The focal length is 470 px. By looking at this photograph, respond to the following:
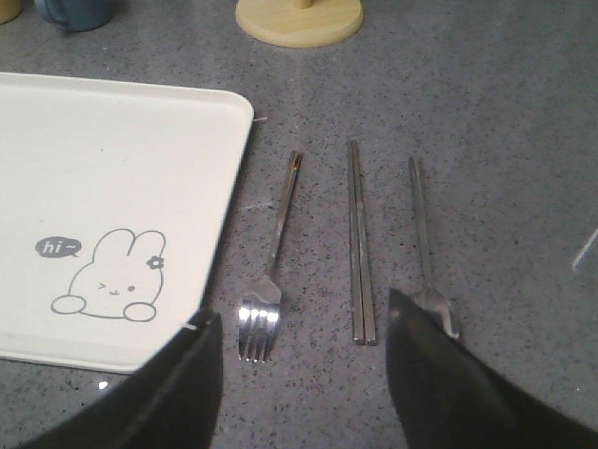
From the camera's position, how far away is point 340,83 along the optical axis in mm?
463

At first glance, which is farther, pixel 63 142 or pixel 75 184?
pixel 63 142

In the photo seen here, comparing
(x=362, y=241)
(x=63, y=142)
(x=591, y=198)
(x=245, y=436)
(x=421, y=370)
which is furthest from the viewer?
(x=63, y=142)

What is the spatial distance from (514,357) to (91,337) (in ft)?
0.84

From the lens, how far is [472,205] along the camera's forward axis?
36.3cm

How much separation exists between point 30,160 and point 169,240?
151 millimetres

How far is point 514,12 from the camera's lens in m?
0.56

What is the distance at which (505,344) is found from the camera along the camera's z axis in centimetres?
29.1

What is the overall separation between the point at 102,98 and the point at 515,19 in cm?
46.7

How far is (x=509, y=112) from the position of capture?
1.432 ft

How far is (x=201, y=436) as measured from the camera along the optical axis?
0.10 m

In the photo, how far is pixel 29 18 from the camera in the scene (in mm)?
540

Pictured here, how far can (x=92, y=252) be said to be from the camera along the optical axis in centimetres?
32.9

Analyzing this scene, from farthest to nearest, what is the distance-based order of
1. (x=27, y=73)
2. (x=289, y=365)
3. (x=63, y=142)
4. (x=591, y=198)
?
(x=27, y=73), (x=63, y=142), (x=591, y=198), (x=289, y=365)

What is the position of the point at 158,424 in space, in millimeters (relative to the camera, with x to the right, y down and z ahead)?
(-21, 29, 70)

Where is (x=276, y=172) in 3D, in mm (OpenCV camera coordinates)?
(-18, -43, 383)

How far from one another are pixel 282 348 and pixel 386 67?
1.059 feet

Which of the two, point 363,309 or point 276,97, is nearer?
point 363,309

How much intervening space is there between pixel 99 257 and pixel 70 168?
0.326 ft

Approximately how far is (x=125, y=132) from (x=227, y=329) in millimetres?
213

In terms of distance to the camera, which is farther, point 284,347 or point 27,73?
point 27,73

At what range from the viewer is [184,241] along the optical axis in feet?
1.10

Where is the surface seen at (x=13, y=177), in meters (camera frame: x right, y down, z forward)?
(-0.226, -0.037, 0.374)
